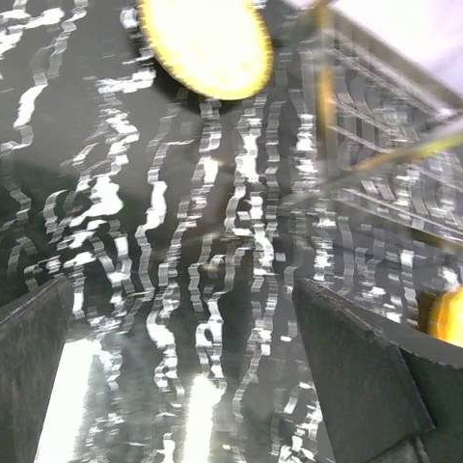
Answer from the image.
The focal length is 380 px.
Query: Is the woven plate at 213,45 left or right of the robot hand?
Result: right
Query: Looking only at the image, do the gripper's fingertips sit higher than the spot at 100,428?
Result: Yes
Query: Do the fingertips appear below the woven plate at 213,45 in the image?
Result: Yes
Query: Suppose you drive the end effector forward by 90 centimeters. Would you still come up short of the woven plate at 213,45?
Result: No
